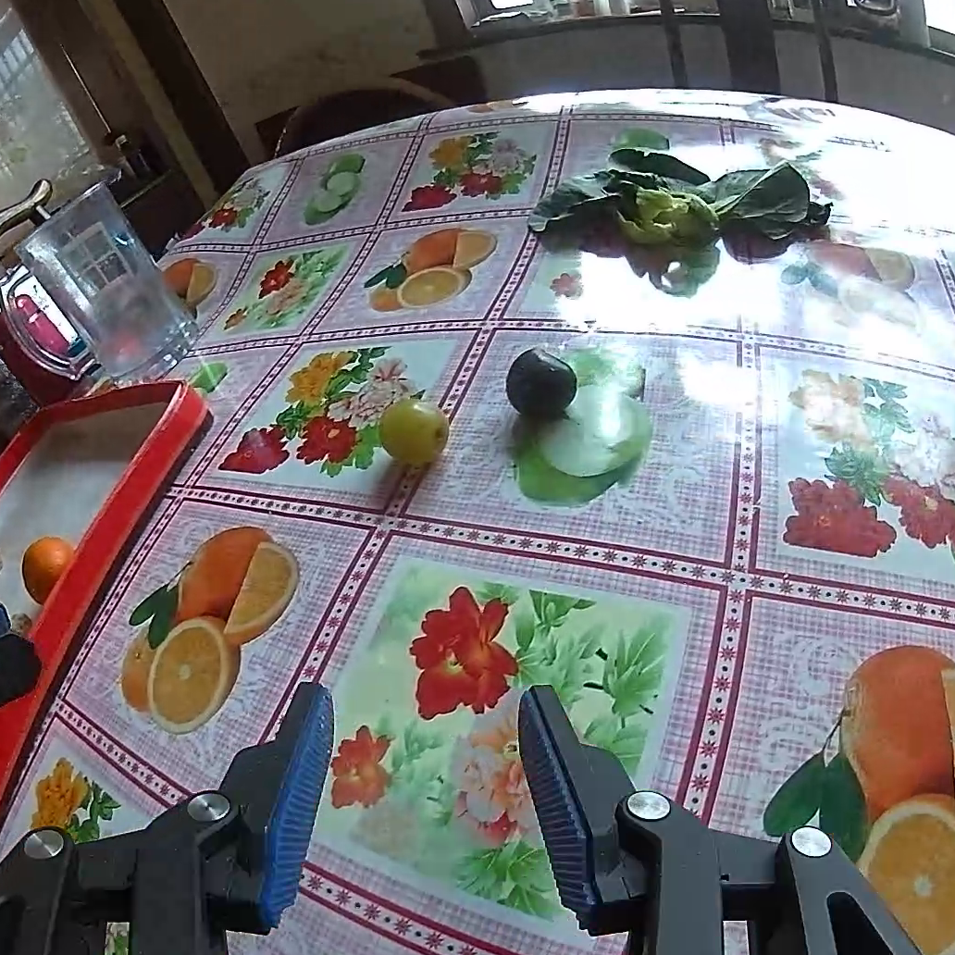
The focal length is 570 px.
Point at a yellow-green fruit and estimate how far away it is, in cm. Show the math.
Pixel: (415, 431)
Edge pixels: (383, 413), (441, 451)
Apparent size = sqrt((441 - 383)**2 + (451 - 413)**2) = 69 px
Real size ~ 2.7 cm
Distance = focal length * real size / apparent size = 570 * 2.7 / 69 = 22.3 cm
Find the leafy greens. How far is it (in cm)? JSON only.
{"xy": [674, 198], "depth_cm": 23.7}
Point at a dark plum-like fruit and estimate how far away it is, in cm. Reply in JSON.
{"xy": [541, 383], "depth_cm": 20.2}
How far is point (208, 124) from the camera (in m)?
1.317
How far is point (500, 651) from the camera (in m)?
0.166
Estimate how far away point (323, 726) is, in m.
0.110
